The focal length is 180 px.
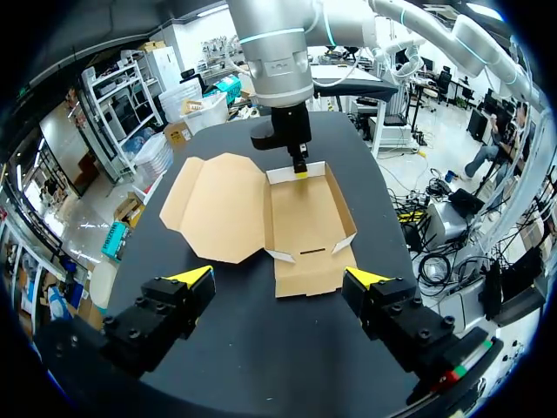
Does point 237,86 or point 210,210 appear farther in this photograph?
point 237,86

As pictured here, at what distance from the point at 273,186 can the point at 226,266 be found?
0.21 m

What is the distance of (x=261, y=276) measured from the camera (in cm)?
29.4

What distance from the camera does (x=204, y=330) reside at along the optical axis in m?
0.24

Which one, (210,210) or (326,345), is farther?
(210,210)

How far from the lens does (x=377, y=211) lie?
34.1 cm

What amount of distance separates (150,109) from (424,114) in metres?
5.34

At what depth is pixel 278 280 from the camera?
0.931 feet

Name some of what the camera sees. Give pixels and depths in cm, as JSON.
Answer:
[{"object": "box", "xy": [309, 221], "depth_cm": 35.0}]

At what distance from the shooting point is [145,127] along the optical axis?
261.8cm

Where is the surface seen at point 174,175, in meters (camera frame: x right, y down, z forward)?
(-0.359, -0.099, 0.547)

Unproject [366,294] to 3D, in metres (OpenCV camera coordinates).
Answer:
(0.043, 0.045, 0.076)

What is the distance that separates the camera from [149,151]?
1.53 meters

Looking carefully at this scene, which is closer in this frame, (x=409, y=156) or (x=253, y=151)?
(x=253, y=151)

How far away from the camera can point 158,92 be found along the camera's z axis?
9.011ft

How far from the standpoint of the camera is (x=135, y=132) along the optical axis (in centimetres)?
240.1

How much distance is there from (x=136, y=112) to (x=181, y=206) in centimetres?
361.9

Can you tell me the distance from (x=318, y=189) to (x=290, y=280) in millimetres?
210
